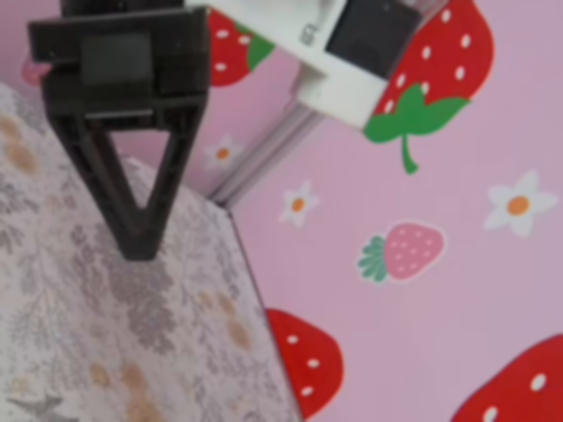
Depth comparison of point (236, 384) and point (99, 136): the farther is point (236, 384).
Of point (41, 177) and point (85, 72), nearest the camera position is point (85, 72).
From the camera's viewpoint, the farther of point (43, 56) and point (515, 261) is point (515, 261).
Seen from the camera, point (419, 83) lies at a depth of 78.8 cm.
